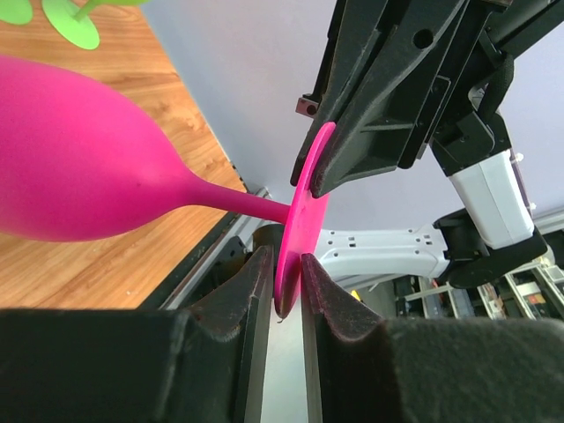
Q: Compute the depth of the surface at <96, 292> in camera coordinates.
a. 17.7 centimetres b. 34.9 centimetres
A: b. 34.9 centimetres
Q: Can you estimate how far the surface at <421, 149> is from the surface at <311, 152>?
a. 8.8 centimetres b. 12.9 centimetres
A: a. 8.8 centimetres
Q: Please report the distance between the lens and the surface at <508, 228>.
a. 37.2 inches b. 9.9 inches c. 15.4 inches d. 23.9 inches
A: c. 15.4 inches
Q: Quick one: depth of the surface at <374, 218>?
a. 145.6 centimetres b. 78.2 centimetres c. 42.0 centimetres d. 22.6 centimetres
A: b. 78.2 centimetres
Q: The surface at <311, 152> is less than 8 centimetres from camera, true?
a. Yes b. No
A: b. No
